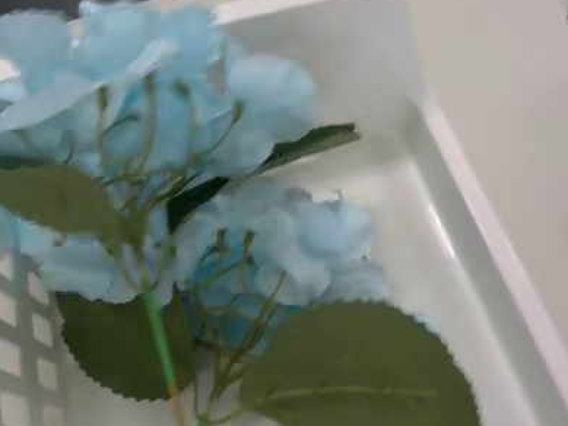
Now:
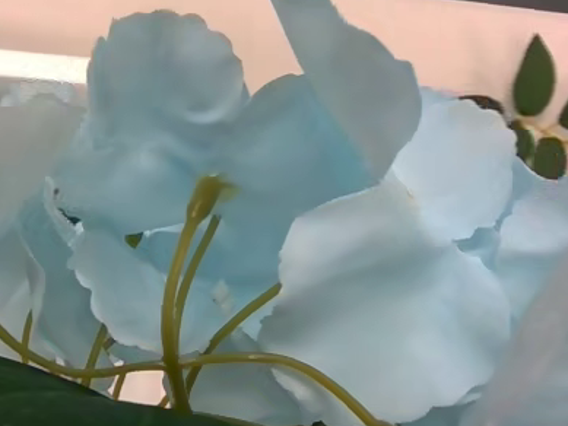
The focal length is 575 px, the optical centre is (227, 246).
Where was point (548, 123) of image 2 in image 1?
out of view
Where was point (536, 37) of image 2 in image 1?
out of view
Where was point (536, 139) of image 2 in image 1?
out of view
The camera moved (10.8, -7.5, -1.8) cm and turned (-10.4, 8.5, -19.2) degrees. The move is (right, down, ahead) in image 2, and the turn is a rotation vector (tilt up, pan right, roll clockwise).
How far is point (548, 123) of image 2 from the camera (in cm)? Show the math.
In image 1: out of view, so can't triangulate
Depth by eye ≈ 45.4 cm
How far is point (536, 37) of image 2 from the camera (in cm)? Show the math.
In image 1: out of view, so can't triangulate
Depth by eye ≈ 43.1 cm
